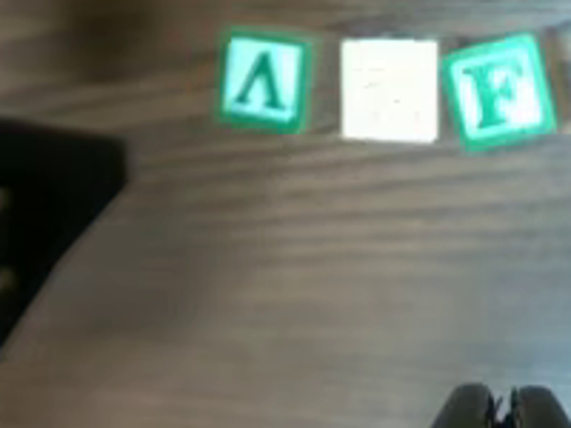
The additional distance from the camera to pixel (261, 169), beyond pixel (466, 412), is 0.247 metres.
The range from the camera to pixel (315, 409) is 0.347 metres.
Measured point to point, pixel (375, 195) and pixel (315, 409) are 0.083 metres apart.
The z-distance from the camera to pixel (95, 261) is 0.371 metres.
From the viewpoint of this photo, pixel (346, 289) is 0.331 metres away.
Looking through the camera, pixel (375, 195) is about 0.319 metres away.
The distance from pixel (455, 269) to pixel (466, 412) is 0.229 metres.
